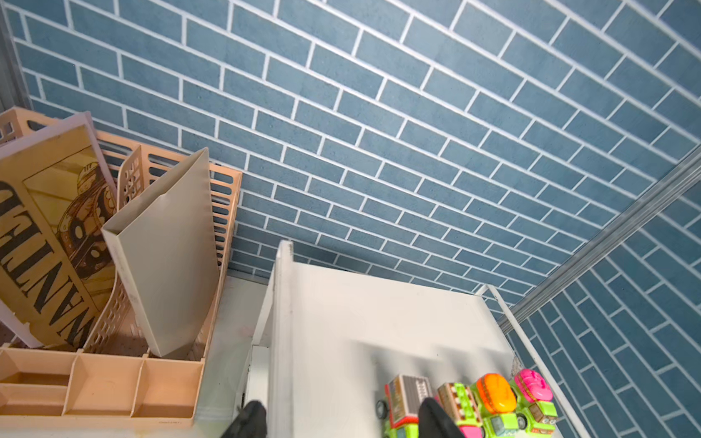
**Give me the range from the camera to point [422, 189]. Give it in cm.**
60.3

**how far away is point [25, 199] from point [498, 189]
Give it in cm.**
76.1

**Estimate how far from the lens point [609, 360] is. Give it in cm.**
62.7

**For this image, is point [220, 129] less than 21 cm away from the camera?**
nope

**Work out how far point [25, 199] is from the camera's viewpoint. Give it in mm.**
329

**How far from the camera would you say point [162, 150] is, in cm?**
46.8

